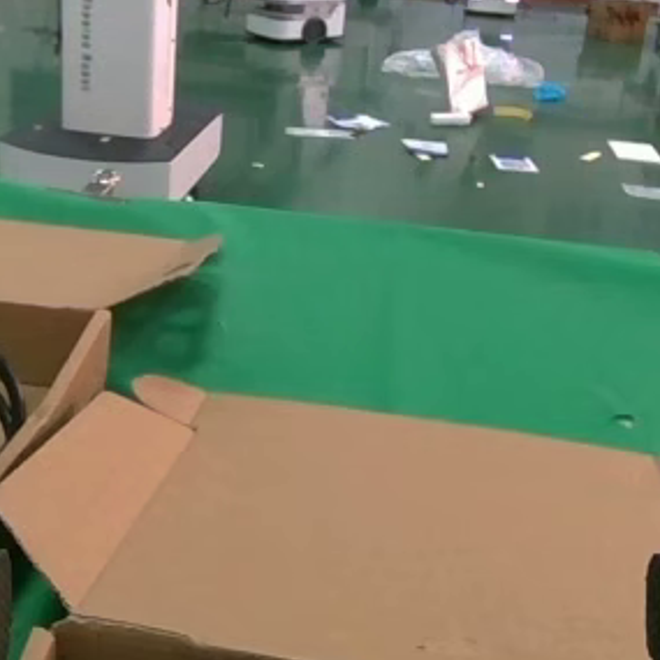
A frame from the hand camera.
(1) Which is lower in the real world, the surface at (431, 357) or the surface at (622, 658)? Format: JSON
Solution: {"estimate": "surface at (431, 357)"}
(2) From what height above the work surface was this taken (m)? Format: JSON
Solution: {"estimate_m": 0.283}
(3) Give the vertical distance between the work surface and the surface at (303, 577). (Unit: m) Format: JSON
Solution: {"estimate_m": 0.039}
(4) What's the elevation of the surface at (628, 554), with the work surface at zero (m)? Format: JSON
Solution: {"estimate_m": 0.019}
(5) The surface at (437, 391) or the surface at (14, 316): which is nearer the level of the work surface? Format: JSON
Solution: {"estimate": "surface at (437, 391)"}
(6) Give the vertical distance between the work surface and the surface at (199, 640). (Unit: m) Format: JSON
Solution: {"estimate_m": 0.055}
